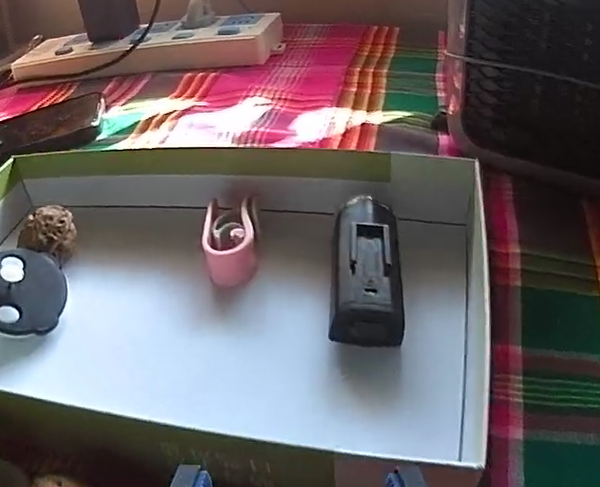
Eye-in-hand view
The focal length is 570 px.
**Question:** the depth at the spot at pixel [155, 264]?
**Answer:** 9.8 in.

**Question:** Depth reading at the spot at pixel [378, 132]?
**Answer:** 13.0 in.

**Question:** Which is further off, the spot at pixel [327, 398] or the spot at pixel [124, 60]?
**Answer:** The spot at pixel [124, 60].

